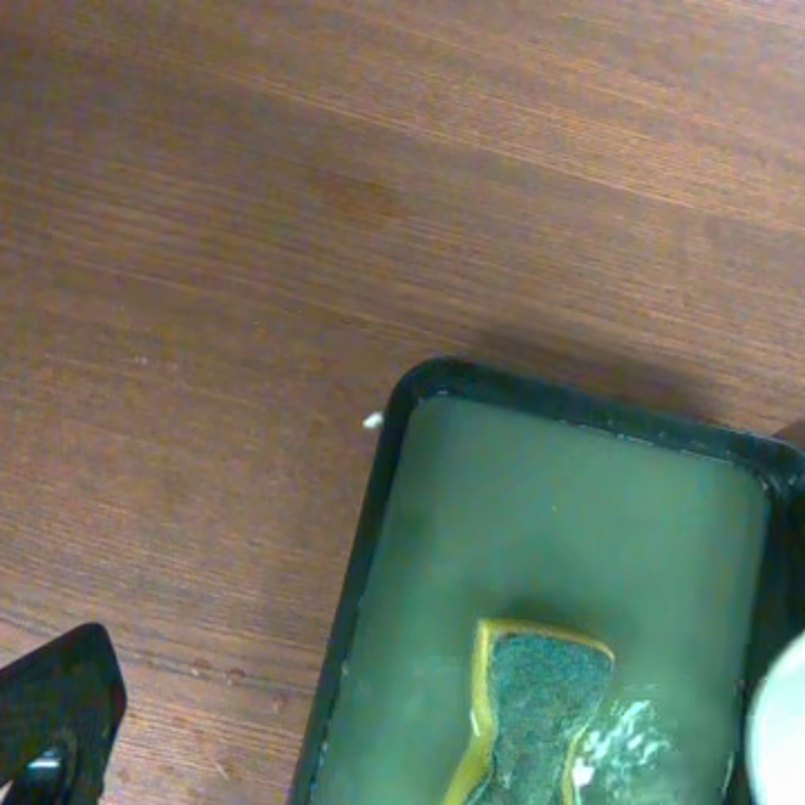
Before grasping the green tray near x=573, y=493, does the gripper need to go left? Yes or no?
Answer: No.
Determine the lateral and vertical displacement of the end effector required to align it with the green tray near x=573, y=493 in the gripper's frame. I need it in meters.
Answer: Right 0.041 meters, then down 0.109 meters.
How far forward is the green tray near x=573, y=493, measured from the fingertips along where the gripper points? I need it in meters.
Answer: 0.208 meters.
